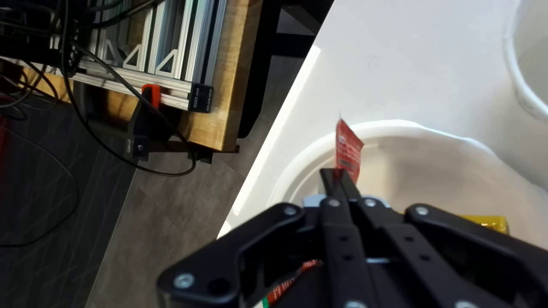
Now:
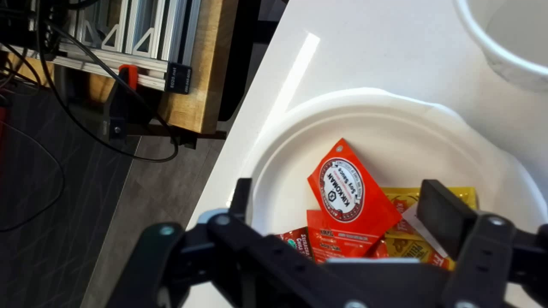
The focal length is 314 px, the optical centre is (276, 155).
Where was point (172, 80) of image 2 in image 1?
[195, 100]
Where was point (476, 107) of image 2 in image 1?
[505, 141]
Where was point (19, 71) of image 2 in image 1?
[37, 86]
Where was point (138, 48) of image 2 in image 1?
[161, 69]
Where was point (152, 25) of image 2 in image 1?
[175, 47]
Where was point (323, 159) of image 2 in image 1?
hidden
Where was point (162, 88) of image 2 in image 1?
[185, 107]
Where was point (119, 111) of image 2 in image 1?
[142, 129]
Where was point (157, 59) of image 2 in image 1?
[181, 79]
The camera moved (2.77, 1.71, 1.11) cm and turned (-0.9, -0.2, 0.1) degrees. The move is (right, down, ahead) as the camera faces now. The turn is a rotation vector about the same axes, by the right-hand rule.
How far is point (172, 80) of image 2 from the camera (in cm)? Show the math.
Same point in image 1: (195, 100)
Lens distortion: small
With the camera's turn undone = (195, 100) rotated by (0.9, 0.2, -0.1) degrees = (196, 95)
Shift in x = 196 - 172 = 24 px
Pixels from centre = 196 - 276 = -80 px
Depth = (focal length · move right - pixels from centre · move ahead) / shift = (314 · 2.77 - (-80) · 1.11) / 24 = (869.78 - (-88.8)) / 24 = 958.58 / 24 = 39.9 cm
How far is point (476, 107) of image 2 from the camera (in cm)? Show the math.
Same point in image 1: (505, 141)
Lens distortion: small
With the camera's turn undone = (505, 141) rotated by (0.9, 0.2, -0.1) degrees = (507, 136)
Shift in x = 507 - 476 = 31 px
Pixels from centre = 507 - 276 = 231 px
Depth = (focal length · move right - pixels from centre · move ahead) / shift = (314 · 2.77 - 231 · 1.11) / 31 = (869.78 - 256.41) / 31 = 613.37 / 31 = 19.8 cm
